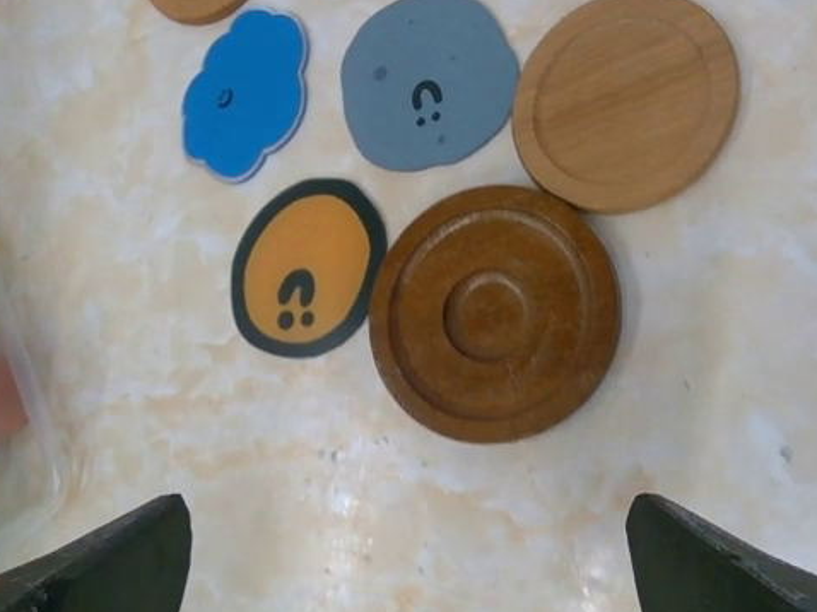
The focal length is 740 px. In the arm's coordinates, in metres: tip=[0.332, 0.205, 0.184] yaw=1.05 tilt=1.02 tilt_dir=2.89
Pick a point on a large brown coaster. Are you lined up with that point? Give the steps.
Large brown coaster: pixel (496, 311)
Spot straight below the gripper: (579, 493)
Gap right in the image ≈ -0.033 m
Gap up in the image ≈ 0.077 m
Image right, in the arm's axes = (cos(yaw), sin(yaw)) = (cos(1.05), sin(1.05)) = (0.498, 0.867)
Image up, in the arm's axes = (-sin(yaw), cos(yaw)) = (-0.867, 0.498)
Move = gap right · image right + gap up · image up = -0.033 · (0.498, 0.867) + 0.077 · (-0.867, 0.498) = (-0.083, 0.010) m
New position = tip + move = (0.332, 0.205) + (-0.083, 0.010) = (0.249, 0.215) m
Distance to move = √((-0.083)² + 0.010²) = 0.084 m
Lined up (within 0.02 m)? 0.084 ≥ 0.02, so no
